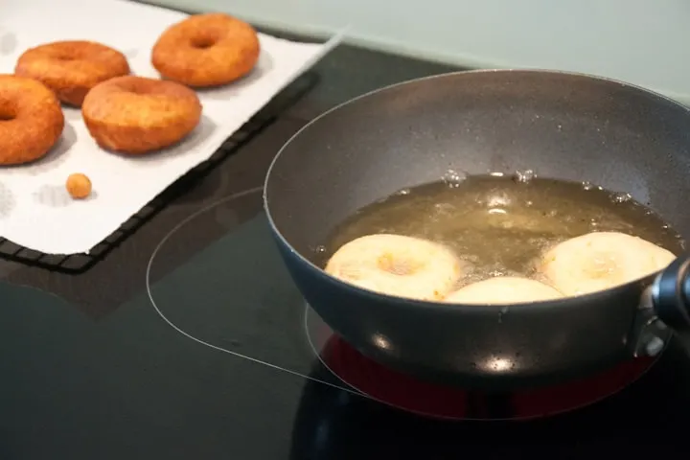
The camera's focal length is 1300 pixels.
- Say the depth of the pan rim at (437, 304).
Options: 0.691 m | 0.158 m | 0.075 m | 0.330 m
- 0.691 m
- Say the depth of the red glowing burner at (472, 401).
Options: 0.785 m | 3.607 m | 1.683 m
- 0.785 m
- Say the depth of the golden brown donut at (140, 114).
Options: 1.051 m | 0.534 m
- 1.051 m
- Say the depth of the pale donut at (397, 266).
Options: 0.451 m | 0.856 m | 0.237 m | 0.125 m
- 0.856 m
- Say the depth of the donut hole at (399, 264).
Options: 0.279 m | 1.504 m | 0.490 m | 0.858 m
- 0.858 m
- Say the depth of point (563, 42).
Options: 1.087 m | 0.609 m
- 1.087 m
